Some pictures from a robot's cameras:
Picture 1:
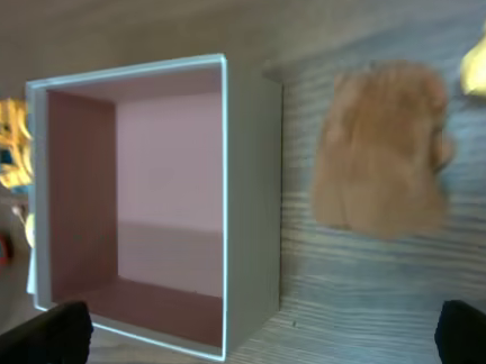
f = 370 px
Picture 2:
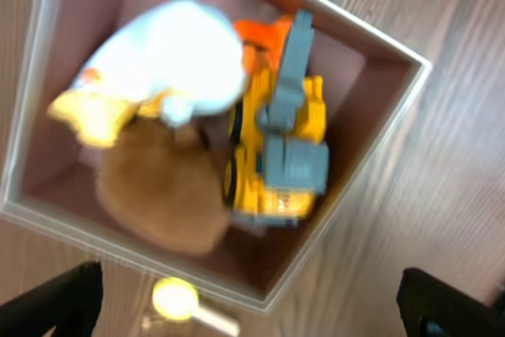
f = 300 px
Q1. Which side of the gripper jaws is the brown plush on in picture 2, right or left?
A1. Left.

